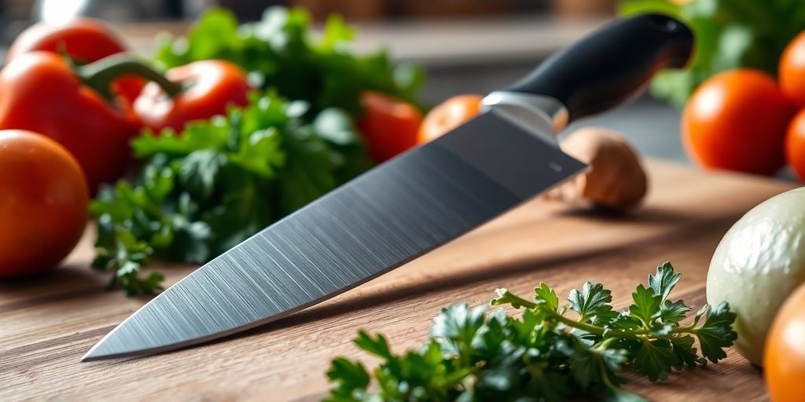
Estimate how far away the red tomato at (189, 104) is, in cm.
70.6
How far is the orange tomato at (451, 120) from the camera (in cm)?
74.1
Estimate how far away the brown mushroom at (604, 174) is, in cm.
66.4
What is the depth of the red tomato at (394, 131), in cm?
76.6
